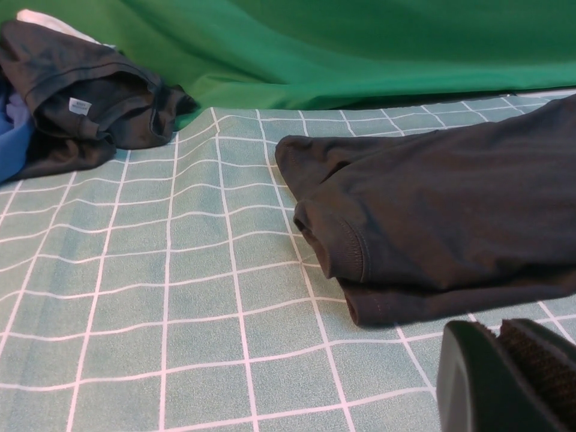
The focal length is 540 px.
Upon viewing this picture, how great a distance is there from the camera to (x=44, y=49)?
1.736ft

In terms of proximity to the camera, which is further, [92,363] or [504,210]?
[504,210]

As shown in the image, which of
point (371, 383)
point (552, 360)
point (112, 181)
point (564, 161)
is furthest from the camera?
point (112, 181)

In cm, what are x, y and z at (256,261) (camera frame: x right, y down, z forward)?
(-2.3, 3.3, 39.2)

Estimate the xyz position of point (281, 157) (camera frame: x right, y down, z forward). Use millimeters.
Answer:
(-6, -55, 507)

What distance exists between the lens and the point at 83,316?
1.155ft

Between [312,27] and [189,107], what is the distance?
169 mm

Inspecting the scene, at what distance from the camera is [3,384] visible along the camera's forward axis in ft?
1.003

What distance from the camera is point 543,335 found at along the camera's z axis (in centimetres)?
9.9

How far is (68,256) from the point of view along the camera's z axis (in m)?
0.405

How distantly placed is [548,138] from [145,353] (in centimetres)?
36.9

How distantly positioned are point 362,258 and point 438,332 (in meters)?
0.064

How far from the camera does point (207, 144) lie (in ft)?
1.752

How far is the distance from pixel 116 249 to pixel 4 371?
0.123 meters

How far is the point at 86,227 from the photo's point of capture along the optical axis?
0.438 metres

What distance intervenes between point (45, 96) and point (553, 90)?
577 millimetres

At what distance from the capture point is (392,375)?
11.97 inches

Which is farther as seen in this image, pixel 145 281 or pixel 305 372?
pixel 145 281

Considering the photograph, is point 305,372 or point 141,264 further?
point 141,264

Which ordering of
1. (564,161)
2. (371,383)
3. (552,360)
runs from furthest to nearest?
1. (564,161)
2. (371,383)
3. (552,360)

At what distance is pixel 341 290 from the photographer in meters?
0.364

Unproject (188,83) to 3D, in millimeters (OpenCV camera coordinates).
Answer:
(-119, -158, 645)

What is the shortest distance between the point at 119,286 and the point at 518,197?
288 millimetres
